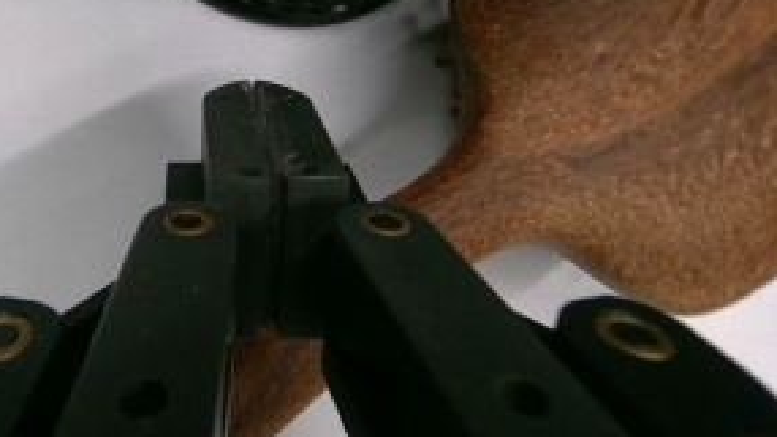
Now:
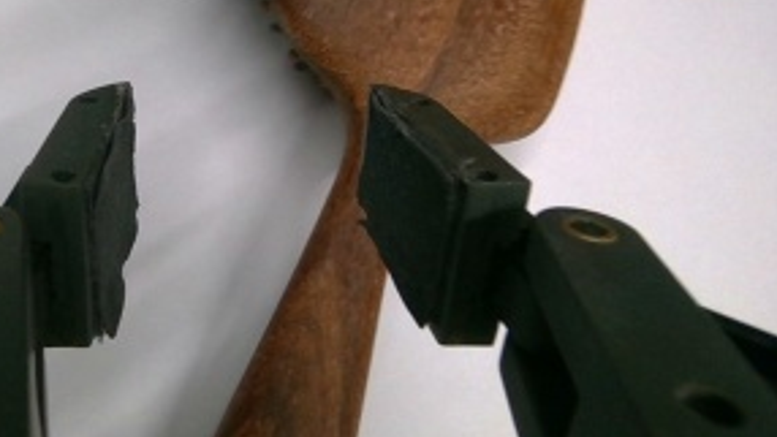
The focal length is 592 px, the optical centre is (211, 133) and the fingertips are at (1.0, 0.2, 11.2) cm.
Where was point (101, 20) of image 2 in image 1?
[195, 55]
